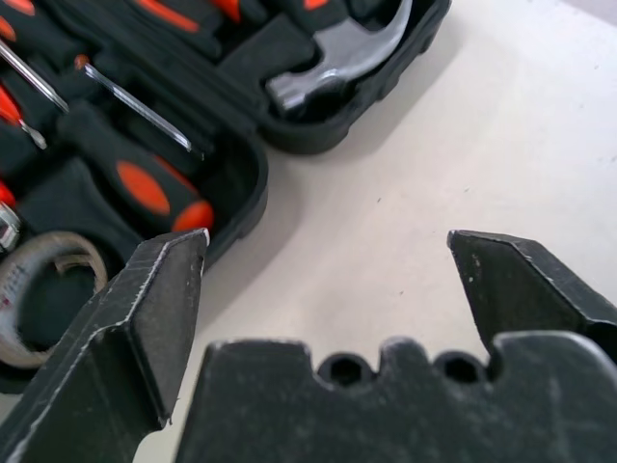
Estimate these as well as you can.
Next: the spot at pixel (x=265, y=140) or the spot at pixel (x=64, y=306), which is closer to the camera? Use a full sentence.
Looking at the spot at pixel (x=265, y=140) and the spot at pixel (x=64, y=306), the camera sits closer to the spot at pixel (x=64, y=306).
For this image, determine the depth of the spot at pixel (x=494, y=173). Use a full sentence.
The spot at pixel (x=494, y=173) appears at a camera distance of 19.2 centimetres.
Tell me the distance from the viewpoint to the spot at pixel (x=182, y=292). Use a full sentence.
The scene depth at the spot at pixel (x=182, y=292) is 8.1 centimetres.
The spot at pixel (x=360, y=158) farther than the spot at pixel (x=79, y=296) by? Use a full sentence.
The depth gap between the spot at pixel (x=79, y=296) and the farther spot at pixel (x=360, y=158) is 3.7 centimetres.
